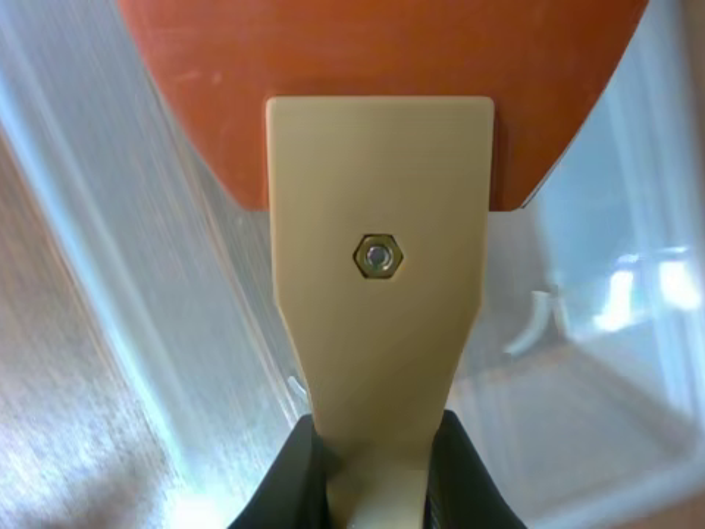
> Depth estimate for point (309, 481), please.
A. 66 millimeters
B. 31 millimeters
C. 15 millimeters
A
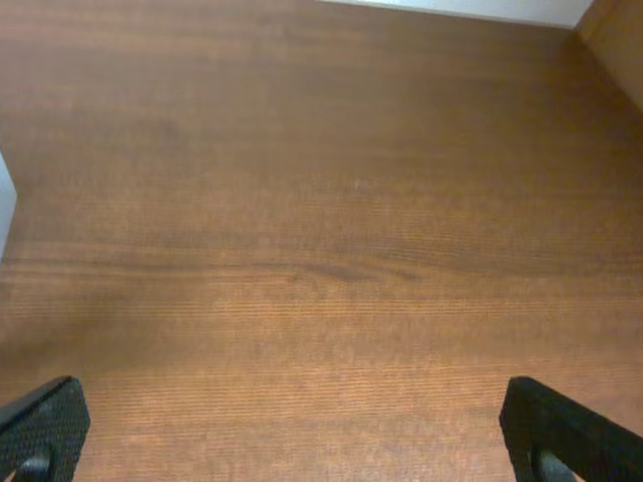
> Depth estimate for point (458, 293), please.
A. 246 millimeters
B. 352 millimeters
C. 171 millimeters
B
